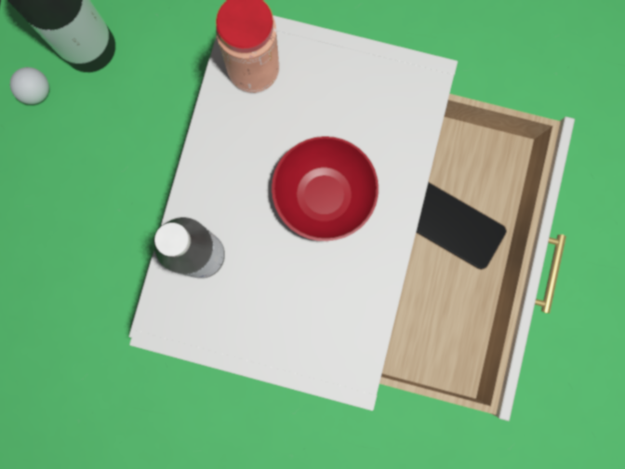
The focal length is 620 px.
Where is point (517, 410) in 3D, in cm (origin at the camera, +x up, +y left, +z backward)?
(-26.7, -31.0, -94.5)

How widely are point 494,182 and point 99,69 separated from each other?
64.0 cm

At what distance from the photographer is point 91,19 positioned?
88.3cm

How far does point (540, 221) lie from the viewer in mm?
779

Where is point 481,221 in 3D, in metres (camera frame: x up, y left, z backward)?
(0.018, -0.228, -0.843)

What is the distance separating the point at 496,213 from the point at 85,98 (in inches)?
26.06

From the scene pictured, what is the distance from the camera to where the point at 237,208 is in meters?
0.75

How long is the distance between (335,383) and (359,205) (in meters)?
0.21

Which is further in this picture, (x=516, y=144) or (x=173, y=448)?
(x=173, y=448)

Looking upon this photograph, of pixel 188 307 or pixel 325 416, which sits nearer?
pixel 188 307

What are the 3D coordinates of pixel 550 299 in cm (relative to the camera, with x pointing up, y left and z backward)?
(-8.2, -30.3, -79.6)

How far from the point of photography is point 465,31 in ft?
3.33

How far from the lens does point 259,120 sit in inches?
29.88

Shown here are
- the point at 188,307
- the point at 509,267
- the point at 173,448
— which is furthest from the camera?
the point at 173,448

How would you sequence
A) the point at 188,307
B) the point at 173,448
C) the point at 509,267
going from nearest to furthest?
the point at 188,307
the point at 509,267
the point at 173,448

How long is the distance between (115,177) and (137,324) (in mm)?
333

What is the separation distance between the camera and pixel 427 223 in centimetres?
84.1

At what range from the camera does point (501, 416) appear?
2.440 feet

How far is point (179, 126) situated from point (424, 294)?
0.47 m

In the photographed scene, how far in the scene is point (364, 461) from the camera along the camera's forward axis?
0.93 m

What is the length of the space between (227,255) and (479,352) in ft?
1.19

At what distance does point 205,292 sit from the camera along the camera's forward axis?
2.406ft

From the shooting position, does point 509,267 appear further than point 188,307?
Yes
